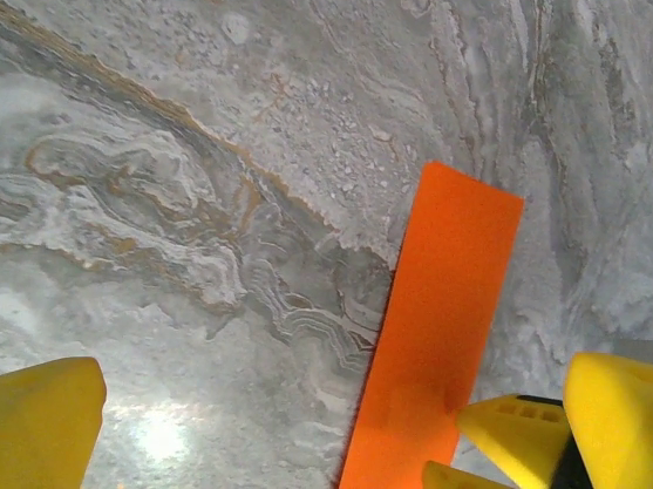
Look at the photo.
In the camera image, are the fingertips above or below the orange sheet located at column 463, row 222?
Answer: In the camera image, the fingertips are below the orange sheet located at column 463, row 222.
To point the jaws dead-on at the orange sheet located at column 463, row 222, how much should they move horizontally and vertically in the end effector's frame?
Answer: You'd move 78 mm right and 52 mm down.
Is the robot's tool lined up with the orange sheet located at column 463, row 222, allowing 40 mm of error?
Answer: Nope.
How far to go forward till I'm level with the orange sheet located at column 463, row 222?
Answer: I'd say 172 mm.
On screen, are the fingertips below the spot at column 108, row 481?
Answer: Nope.
